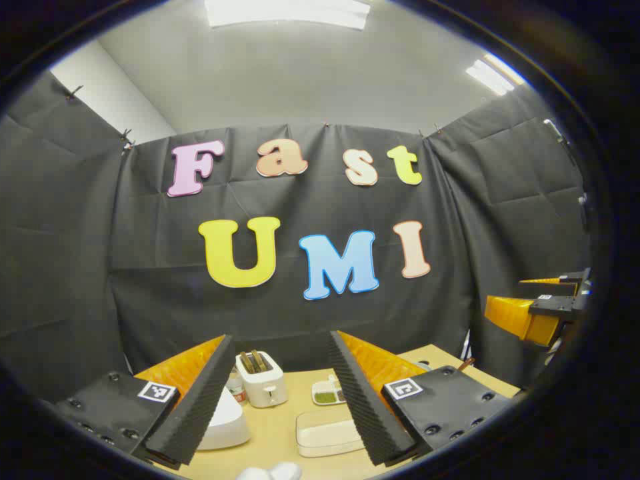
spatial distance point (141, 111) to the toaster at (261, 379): 284 cm.
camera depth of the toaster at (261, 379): 49 cm.
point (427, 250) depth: 105 cm.
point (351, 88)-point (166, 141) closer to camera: Point (166, 141).
